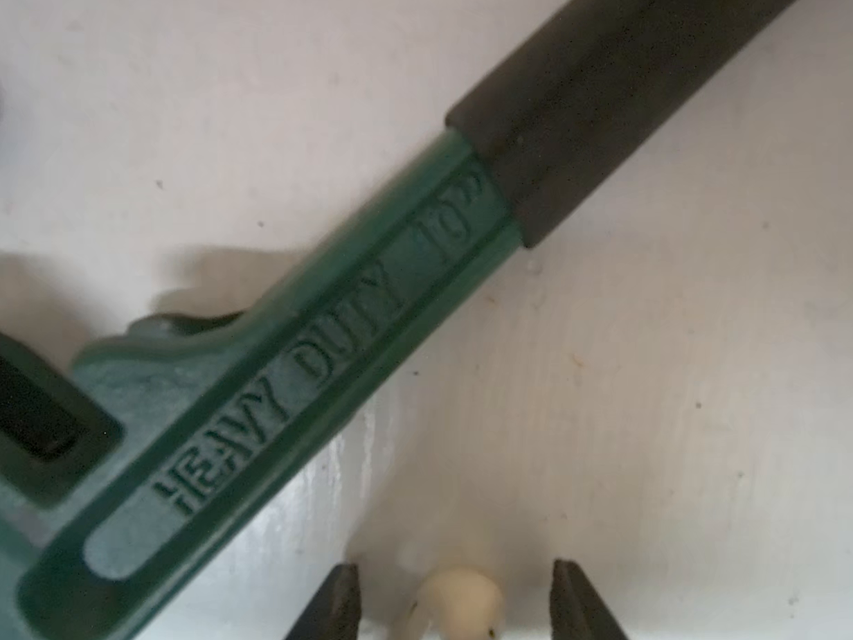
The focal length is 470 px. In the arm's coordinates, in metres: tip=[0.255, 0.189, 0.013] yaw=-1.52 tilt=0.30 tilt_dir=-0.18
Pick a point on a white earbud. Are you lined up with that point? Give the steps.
White earbud: at (460, 598)
Spot straight below the gripper: (450, 590)
Gap right in the picture ~ 0.002 m
Gap up in the picture ~ 0.001 m
Picture right, in the arm's axes = (cos(yaw), sin(yaw)) = (cos(-1.52), sin(-1.52)) = (0.051, -0.999)
Picture up, in the arm's axes = (-sin(yaw), cos(yaw)) = (0.999, 0.051)
Move = gap right * picture right + gap up * picture up = 0.002 * (0.051, -0.999) + 0.001 * (0.999, 0.051) = (0.001, -0.002) m
Target = tip + move = (0.255, 0.189) + (0.001, -0.002) = (0.256, 0.187) m
Length of the move = sqrt(0.001**2 + (-0.002)**2) = 0.002 m
Lined up (within 0.02 m)? 0.002 < 0.02, so yes
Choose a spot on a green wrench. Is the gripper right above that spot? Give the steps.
Green wrench: at (3, 505)
Spot straight below the gripper: (450, 590)
Gap right in the picture ~ -0.065 m
Gap up in the picture ~ 0.031 m
Picture right, in the arm's axes = (cos(yaw), sin(yaw)) = (cos(-1.52), sin(-1.52)) = (0.051, -0.999)
Picture up, in the arm's axes = (-sin(yaw), cos(yaw)) = (0.999, 0.051)
Move = gap right * picture right + gap up * picture up = -0.065 * (0.051, -0.999) + 0.031 * (0.999, 0.051) = (0.028, 0.067) m
Target = tip + move = (0.255, 0.189) + (0.028, 0.067) = (0.283, 0.256) m
Length of the move = sqrt(0.028**2 + 0.067**2) = 0.073 m
Lined up (within 0.02 m)? 0.073 >= 0.02, so no
